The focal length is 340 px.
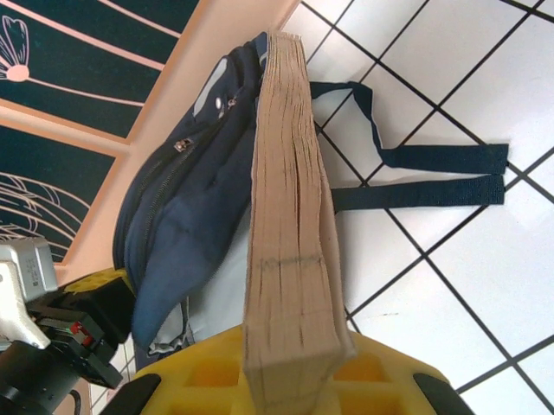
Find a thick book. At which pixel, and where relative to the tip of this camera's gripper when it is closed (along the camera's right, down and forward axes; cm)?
[290, 216], offset (0.1, -3.3, -2.5)

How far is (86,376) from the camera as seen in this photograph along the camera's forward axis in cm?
26.3

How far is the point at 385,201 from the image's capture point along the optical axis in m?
0.343

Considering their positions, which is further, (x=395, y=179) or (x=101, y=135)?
(x=101, y=135)

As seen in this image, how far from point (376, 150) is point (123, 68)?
39.4 centimetres

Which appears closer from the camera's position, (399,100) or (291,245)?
(291,245)

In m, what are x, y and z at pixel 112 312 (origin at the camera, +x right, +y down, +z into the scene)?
(-0.139, 0.086, 0.287)

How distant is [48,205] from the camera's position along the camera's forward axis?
624 mm

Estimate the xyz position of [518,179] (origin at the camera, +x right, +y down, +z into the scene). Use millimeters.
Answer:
(191, -25, 268)

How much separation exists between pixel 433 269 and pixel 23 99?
57.5 centimetres

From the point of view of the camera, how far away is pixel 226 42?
53.3cm

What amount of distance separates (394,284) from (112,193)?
1.814 feet

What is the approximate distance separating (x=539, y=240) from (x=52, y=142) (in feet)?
2.110

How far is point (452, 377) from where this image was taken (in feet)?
0.899

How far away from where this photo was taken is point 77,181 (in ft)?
2.011

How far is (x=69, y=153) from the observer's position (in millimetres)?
569

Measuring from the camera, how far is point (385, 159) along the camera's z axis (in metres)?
0.352

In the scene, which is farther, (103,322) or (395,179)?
(395,179)
